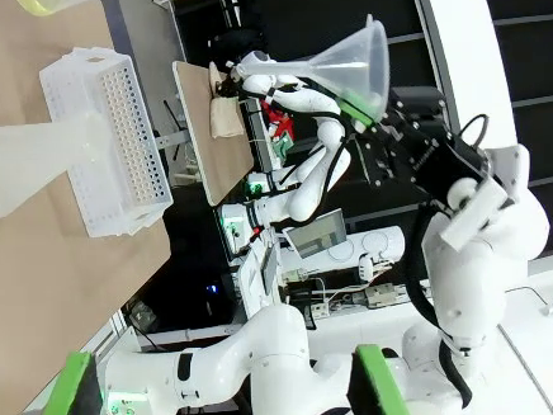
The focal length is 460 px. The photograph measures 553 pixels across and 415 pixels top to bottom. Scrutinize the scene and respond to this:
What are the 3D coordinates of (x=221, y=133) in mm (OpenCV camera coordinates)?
(-260, -354, 2172)

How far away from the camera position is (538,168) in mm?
4406

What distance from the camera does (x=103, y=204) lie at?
0.638 meters

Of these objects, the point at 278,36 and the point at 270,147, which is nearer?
the point at 270,147

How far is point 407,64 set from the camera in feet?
15.199

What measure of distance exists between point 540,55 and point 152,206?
4783 millimetres

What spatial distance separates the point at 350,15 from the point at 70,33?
4.420 meters

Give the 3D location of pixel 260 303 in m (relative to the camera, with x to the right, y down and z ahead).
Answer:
(-0.071, 0.453, 2.132)

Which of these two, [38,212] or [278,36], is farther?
[278,36]

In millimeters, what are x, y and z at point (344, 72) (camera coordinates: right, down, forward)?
(68, -131, 434)

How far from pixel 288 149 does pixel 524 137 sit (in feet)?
8.313

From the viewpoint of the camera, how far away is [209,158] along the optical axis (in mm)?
1947

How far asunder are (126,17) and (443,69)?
122.88 inches

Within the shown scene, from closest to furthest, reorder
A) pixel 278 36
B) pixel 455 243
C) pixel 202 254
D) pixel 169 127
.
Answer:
1. pixel 455 243
2. pixel 202 254
3. pixel 169 127
4. pixel 278 36

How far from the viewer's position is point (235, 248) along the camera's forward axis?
2000 mm

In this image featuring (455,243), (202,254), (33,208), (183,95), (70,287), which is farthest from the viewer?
(202,254)

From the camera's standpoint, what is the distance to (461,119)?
4.432 metres

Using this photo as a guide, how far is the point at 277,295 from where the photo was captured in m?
2.517

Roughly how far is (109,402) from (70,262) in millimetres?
350

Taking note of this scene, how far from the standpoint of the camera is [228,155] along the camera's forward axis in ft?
7.455

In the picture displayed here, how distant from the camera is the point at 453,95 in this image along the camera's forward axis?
14.467ft

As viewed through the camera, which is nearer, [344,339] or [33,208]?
[33,208]

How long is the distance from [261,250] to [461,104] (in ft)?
10.254
